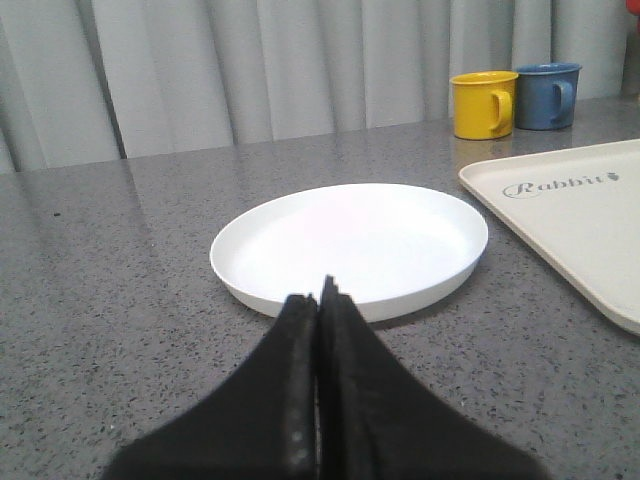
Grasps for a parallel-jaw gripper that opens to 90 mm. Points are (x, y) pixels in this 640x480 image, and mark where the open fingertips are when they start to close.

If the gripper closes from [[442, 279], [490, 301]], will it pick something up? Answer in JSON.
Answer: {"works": true}

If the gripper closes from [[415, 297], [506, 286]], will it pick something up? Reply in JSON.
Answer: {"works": false, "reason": "slips"}

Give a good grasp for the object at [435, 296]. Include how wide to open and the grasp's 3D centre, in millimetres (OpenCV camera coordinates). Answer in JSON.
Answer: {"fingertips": [[391, 289], [403, 354]], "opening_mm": 60, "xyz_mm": [41, 54, 264]}

